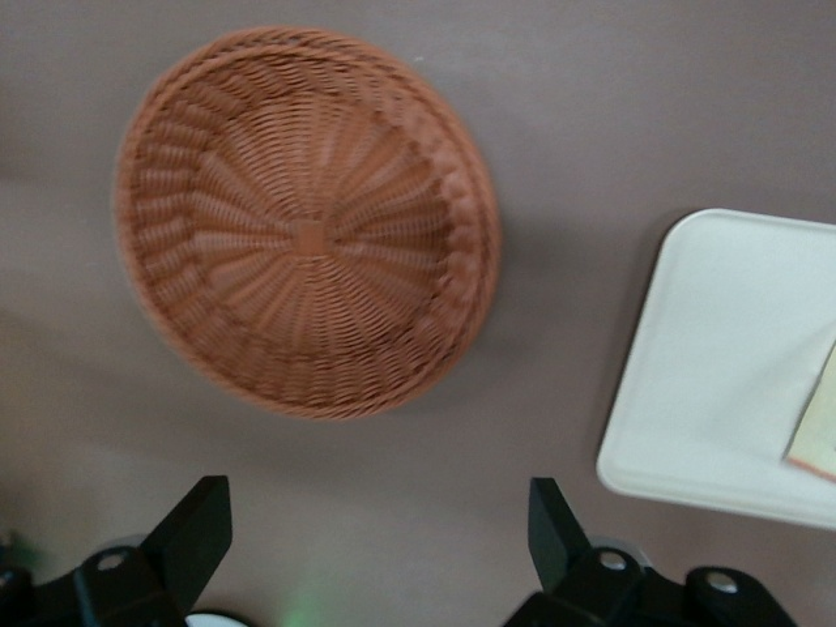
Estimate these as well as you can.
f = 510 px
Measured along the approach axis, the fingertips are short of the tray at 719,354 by 25.9 cm.
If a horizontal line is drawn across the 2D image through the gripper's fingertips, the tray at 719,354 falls above it.
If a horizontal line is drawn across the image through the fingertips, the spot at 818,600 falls below it.
